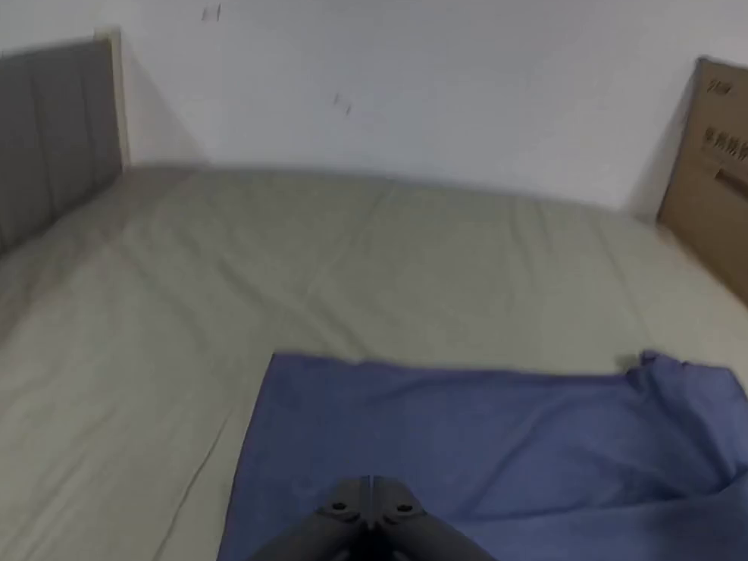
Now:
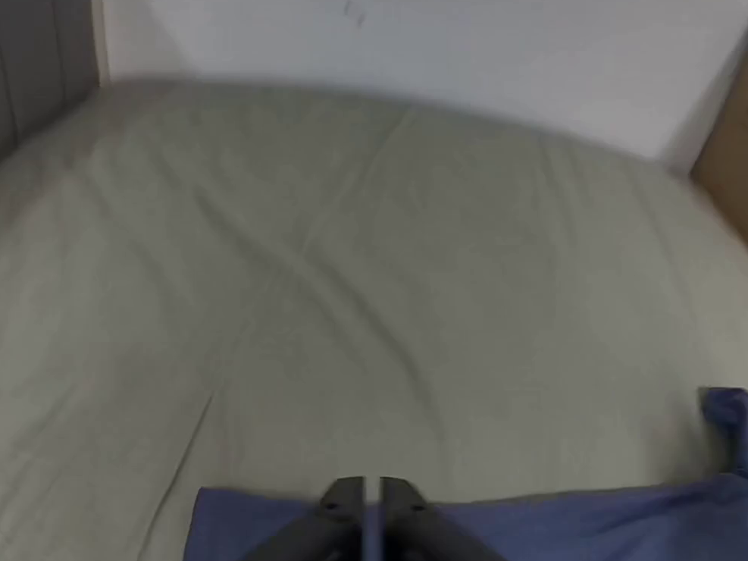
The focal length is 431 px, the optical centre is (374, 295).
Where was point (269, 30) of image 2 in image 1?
[270, 123]
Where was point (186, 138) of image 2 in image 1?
[205, 216]
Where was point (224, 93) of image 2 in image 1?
[234, 179]
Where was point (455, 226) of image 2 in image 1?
[430, 277]
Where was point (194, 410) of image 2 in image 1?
[223, 410]
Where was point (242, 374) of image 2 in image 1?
[260, 385]
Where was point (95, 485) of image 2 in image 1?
[143, 464]
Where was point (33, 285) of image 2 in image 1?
[86, 326]
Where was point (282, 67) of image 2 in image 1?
[283, 155]
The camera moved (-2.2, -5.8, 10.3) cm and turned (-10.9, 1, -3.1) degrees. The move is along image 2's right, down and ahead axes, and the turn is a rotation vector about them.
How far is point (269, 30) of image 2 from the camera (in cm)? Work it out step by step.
Same point in image 1: (270, 123)
Lens distortion: too large to triangulate
Estimated depth ≈ 79.1 cm
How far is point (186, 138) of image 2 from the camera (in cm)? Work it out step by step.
Same point in image 1: (205, 216)
Lens distortion: too large to triangulate
Estimated depth ≈ 60.5 cm
